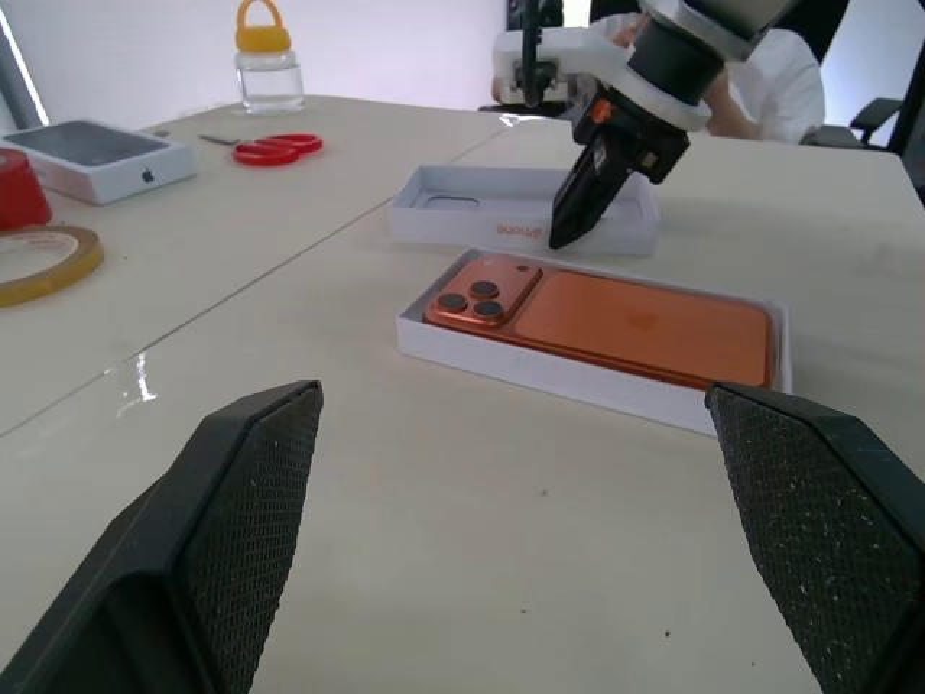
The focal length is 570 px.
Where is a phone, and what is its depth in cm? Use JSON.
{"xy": [672, 336], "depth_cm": 26.0}
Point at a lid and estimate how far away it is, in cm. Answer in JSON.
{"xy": [262, 36], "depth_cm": 67.7}
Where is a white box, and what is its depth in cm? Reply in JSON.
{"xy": [669, 404], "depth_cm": 23.7}
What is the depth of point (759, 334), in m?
0.26
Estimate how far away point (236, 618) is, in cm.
6.7
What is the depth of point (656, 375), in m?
0.24
